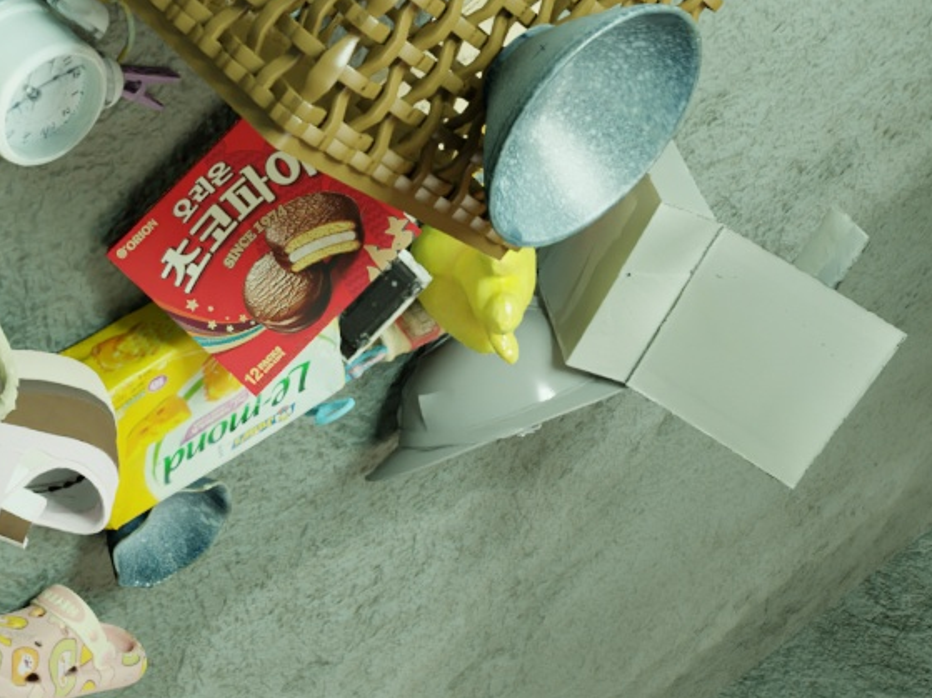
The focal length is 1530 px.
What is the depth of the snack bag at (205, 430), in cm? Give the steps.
Endpoints: (108, 524), (336, 327)
Physical size ~ 21.5 cm
Size in pixels = sqrt((336 - 108)**2 + (524 - 327)**2) = 301 px
Distance = focal length * physical size / size in pixels = 1530 * 21.5 / 301 = 109.3 cm
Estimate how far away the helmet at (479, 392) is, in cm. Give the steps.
Endpoints: (371, 480), (619, 383)
Physical size ~ 23.3 cm
Size in pixels = sqrt((619 - 371)**2 + (480 - 383)**2) = 266 px
Distance = focal length * physical size / size in pixels = 1530 * 23.3 / 266 = 134.0 cm
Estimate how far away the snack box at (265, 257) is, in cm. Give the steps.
Endpoints: (232, 375), (399, 209)
Physical size ~ 15.3 cm
Size in pixels = sqrt((399 - 232)**2 + (375 - 209)**2) = 235 px
Distance = focal length * physical size / size in pixels = 1530 * 15.3 / 235 = 99.6 cm
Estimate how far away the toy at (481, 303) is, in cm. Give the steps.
Endpoints: (410, 249), (537, 277)
Physical size ~ 9.9 cm
Size in pixels = sqrt((537 - 410)**2 + (277 - 249)**2) = 130 px
Distance = focal length * physical size / size in pixels = 1530 * 9.9 / 130 = 116.5 cm
